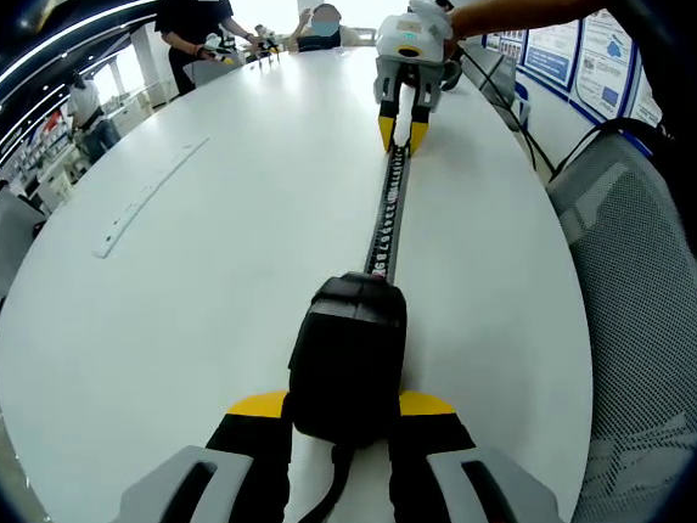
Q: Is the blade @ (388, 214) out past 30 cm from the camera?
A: no
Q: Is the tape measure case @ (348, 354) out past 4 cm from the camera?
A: yes
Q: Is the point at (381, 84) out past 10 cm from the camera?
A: yes
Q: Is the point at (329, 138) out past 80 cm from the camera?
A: no
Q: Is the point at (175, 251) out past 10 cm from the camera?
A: yes
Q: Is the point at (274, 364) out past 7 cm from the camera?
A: yes
